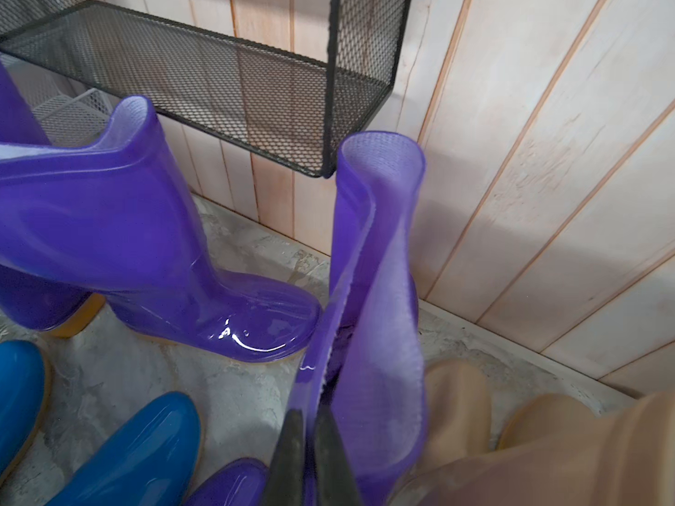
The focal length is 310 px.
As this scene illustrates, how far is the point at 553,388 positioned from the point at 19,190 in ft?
1.622

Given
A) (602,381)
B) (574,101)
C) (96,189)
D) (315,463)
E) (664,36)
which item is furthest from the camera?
(602,381)

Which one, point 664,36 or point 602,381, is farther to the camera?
point 602,381

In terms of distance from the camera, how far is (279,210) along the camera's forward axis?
0.472 meters

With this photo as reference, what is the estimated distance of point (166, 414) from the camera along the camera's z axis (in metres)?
0.277

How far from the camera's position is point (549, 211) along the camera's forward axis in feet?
1.000

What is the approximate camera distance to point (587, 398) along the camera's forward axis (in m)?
0.366

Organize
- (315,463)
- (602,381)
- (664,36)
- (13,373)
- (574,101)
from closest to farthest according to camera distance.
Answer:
(315,463) → (664,36) → (574,101) → (13,373) → (602,381)

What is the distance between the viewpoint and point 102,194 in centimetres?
16.7

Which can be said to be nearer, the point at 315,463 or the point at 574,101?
the point at 315,463

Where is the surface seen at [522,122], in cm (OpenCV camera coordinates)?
(15.1, -10.1, 27.0)

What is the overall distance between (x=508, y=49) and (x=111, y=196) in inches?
11.46

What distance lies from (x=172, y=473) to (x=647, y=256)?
1.466 ft

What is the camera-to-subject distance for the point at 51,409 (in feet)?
1.031

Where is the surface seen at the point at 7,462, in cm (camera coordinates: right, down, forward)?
(-31.4, 18.6, 26.7)

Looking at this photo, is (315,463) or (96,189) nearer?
(315,463)

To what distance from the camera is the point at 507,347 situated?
394 mm

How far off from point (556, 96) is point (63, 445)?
54.3 centimetres

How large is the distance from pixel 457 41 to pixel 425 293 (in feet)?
0.947

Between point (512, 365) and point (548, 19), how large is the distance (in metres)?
0.318

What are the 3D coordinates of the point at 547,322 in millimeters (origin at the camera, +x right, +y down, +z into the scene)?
(242, 76, 385)

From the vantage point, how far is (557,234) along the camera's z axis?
315 mm

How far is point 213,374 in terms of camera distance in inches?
13.80
